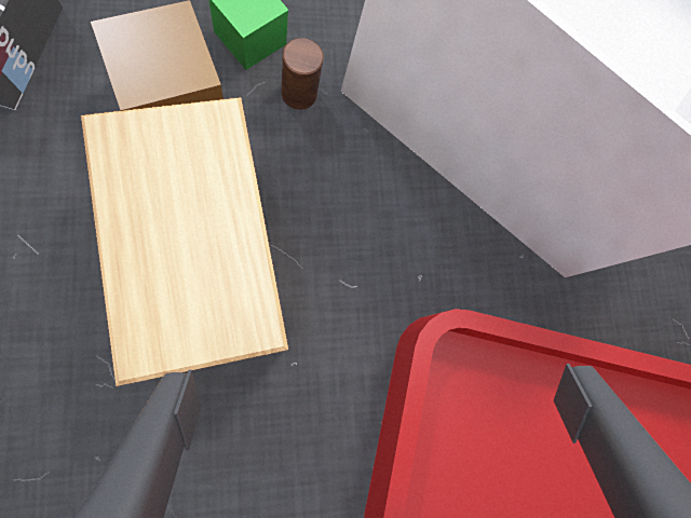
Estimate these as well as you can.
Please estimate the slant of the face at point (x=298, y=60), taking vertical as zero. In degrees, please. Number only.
90
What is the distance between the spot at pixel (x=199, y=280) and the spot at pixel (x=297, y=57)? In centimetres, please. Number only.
11.0
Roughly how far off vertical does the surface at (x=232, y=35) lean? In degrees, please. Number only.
1
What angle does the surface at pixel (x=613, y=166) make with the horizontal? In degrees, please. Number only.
90
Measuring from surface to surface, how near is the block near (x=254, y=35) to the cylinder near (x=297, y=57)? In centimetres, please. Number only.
1.6
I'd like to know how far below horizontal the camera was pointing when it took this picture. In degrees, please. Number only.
76
